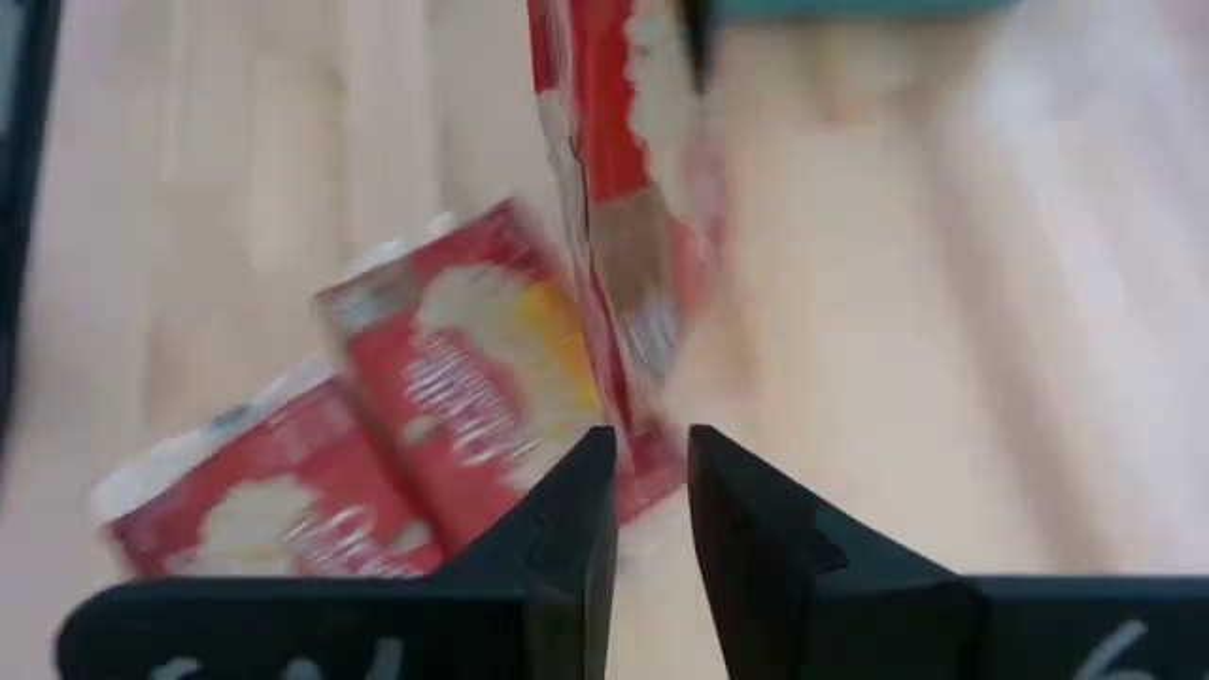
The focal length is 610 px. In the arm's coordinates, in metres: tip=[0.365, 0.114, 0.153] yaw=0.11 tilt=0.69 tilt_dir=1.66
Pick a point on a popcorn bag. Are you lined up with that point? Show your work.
Popcorn bag: at (261, 497)
Spot straight below the gripper: (616, 511)
Error right in the picture: about -0.144 m
Error up in the picture: about 0.003 m
Picture right, in the arm's axes = (cos(yaw), sin(yaw)) = (cos(0.11), sin(0.11)) = (0.994, 0.110)
Picture up, in the arm's axes = (-sin(yaw), cos(yaw)) = (-0.110, 0.994)
Move = error right * picture right + error up * picture up = -0.144 * (0.994, 0.110) + 0.003 * (-0.110, 0.994) = (-0.143, -0.013) m
Goal = tip + move = (0.365, 0.114) + (-0.143, -0.013) = (0.222, 0.101) m
Length of the move = sqrt((-0.143)^2 + (-0.013)^2) = 0.144 m
Lined up (within 0.02 m)? 0.144 >= 0.02, so no
